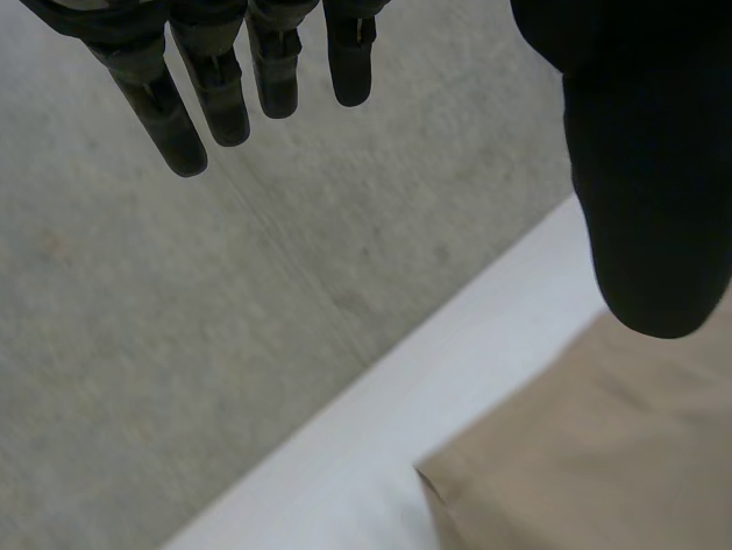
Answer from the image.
Judging from the image, how far is pixel 459,502 from pixel 84,484, in centimetres?
50.0
Judging from the image, how far is pixel 248,297 from pixel 604,328, in centimetres?
46.1
Judging from the image, how far is pixel 615,326 from pixel 576,414, in centimetres?
11.0
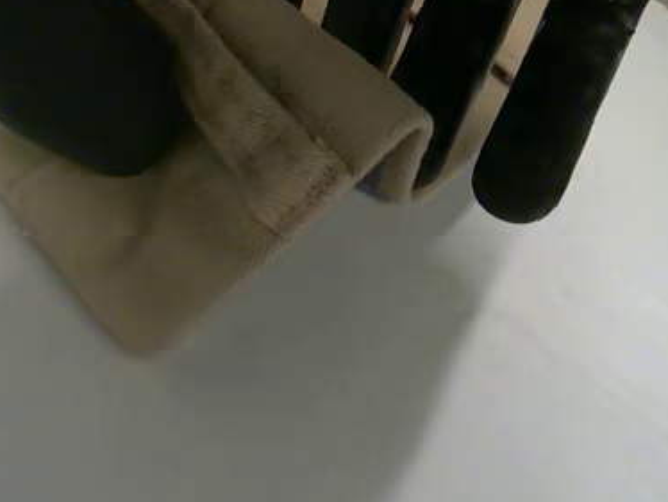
Judging from the image, how far is pixel 475,240 from pixel 561,292, in centimetres?
2.6
Judging from the image, how far is pixel 452,390 from pixel 502,377, in centimetres?
1.5
Judging from the image, how far is pixel 470,327 from pixel 656,435, in centimetres?
4.9
